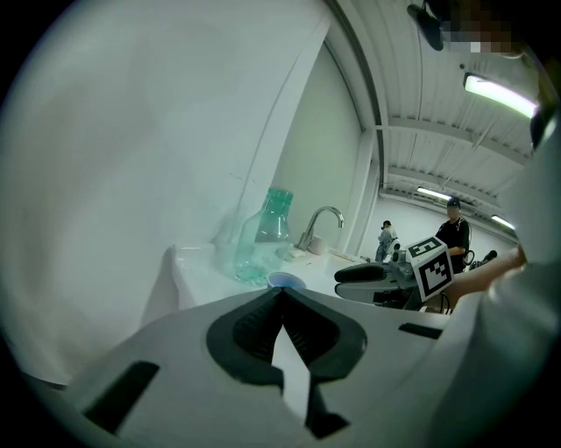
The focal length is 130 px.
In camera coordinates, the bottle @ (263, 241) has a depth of 30 cm.
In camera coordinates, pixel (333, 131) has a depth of 99 cm.
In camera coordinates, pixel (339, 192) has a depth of 146 cm.
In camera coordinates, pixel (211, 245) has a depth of 32 cm.
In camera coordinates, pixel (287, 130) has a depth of 41 cm.
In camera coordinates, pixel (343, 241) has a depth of 182 cm.
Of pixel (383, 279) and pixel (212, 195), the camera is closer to pixel (383, 279).
